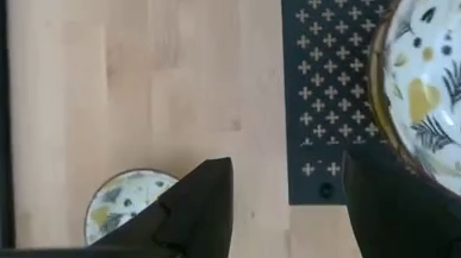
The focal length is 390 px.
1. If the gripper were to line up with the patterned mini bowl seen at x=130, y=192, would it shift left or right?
Should be left.
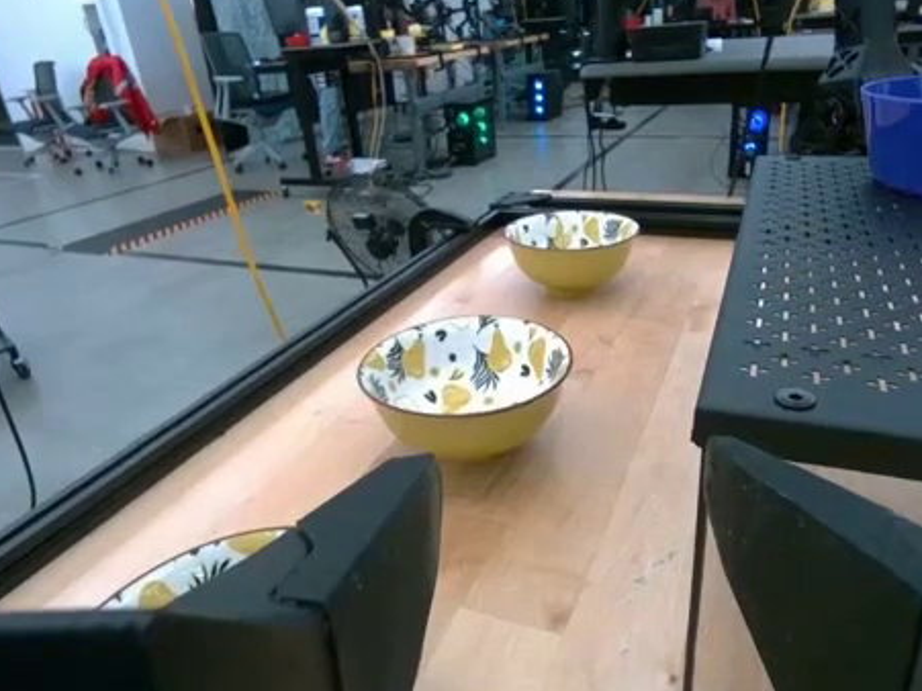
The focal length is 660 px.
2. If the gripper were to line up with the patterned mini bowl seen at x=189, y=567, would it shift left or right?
Should be left.
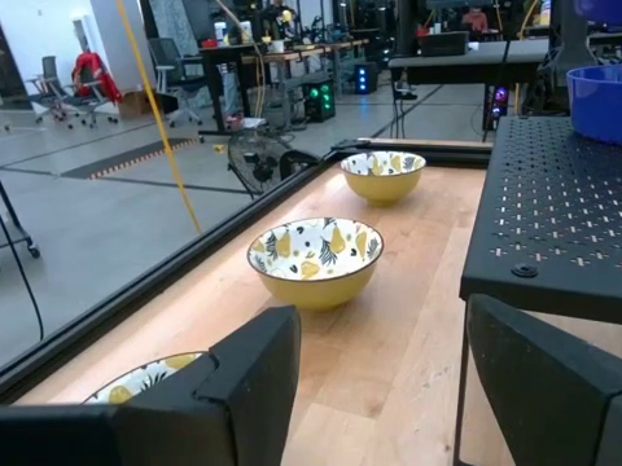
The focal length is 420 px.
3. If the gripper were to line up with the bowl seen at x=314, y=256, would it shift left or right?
Should be left.
